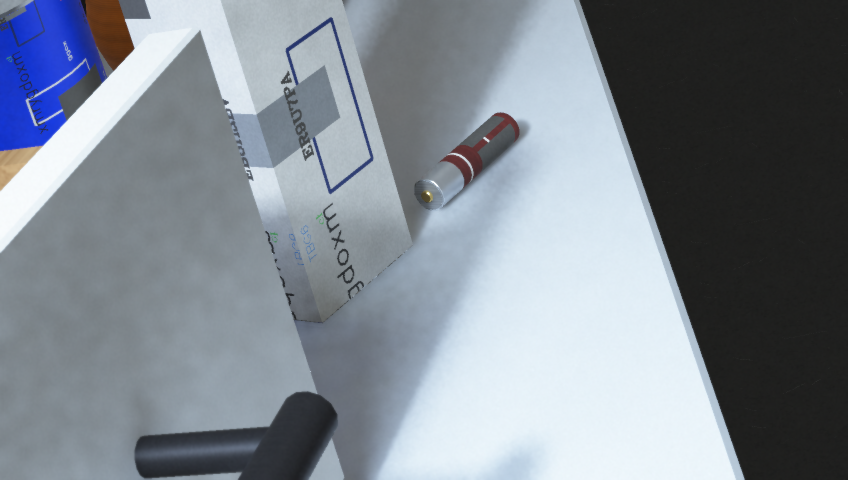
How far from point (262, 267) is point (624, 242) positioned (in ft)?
0.497

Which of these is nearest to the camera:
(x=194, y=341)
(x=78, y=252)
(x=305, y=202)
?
(x=78, y=252)

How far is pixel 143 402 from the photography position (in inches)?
15.73

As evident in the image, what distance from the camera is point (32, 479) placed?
1.184 ft

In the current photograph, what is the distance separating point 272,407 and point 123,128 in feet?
0.256

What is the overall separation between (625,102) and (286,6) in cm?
224.3

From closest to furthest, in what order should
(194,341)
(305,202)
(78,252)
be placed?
(78,252) < (194,341) < (305,202)

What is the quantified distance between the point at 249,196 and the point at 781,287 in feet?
6.022

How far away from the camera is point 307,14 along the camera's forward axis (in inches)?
22.26

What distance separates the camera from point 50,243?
374 millimetres

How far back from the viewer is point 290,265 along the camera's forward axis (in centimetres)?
57.4

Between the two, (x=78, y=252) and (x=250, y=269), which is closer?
(x=78, y=252)

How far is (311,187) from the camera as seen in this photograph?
1.875 feet

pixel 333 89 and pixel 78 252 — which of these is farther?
pixel 333 89

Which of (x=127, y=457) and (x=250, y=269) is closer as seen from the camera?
(x=127, y=457)

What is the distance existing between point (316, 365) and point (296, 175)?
0.050 meters

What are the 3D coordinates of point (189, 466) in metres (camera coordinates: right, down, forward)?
(-0.043, 0.041, 0.391)

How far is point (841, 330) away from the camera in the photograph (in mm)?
2131

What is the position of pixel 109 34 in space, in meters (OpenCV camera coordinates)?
(-0.107, -0.070, 0.732)

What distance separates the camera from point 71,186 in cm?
38.3

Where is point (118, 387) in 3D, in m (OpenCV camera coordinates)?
(-0.055, 0.027, 0.391)

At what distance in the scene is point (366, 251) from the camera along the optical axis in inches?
23.28

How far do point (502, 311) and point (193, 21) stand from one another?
0.358 feet
